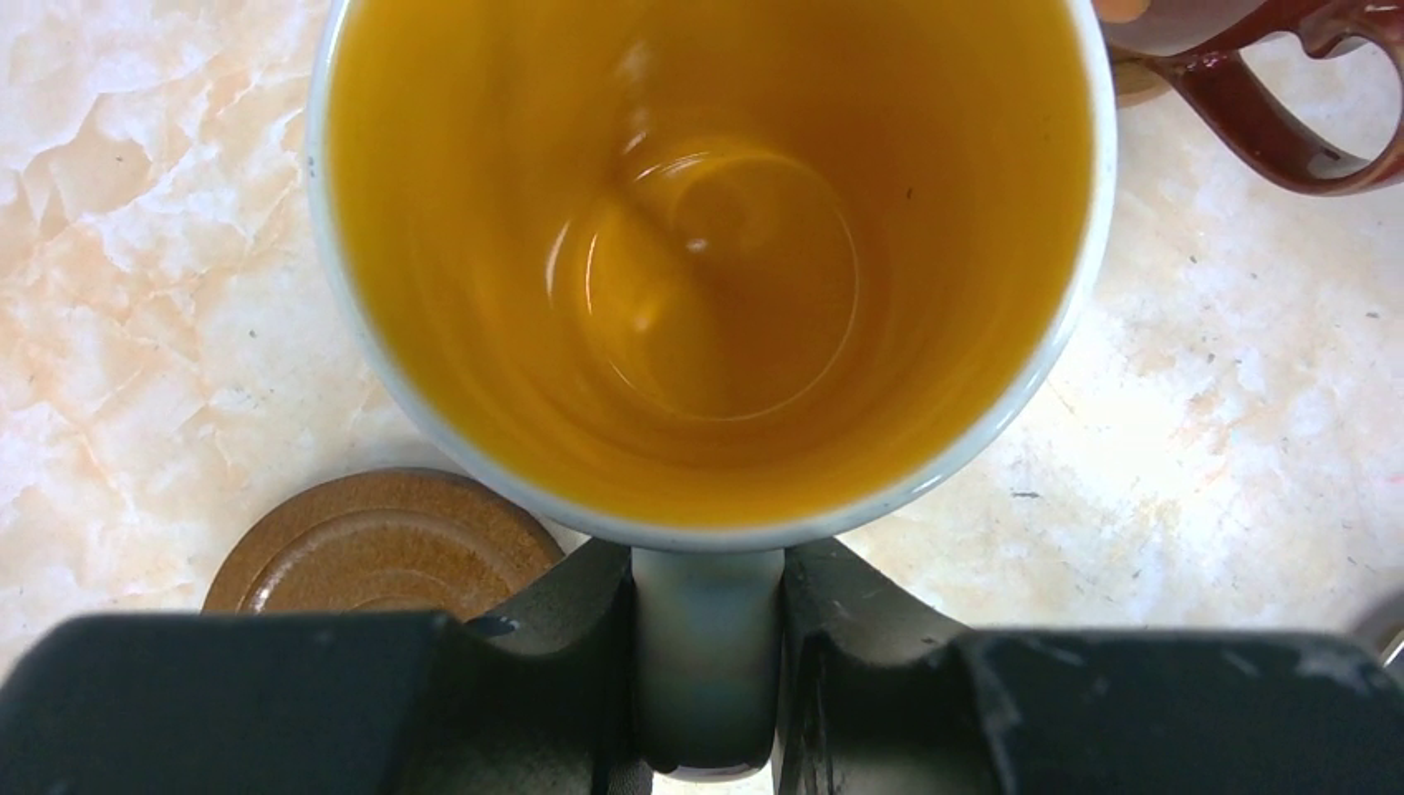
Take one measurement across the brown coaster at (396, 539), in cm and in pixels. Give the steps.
Actual size ~ 8.6 cm
Edge pixels: (242, 538), (558, 548)
Size in the image = sqrt((558 - 242)**2 + (548 - 538)**2) = 316 px
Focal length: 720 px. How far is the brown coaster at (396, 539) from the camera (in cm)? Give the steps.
Depth = focal length * actual size / size in the image = 720 * 8.6 / 316 = 19.6 cm
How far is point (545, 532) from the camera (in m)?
0.199
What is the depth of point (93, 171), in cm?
20.5
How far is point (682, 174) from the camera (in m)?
0.140
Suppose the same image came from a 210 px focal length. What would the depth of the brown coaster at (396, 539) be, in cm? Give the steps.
Depth = focal length * actual size / size in the image = 210 * 8.6 / 316 = 5.7 cm
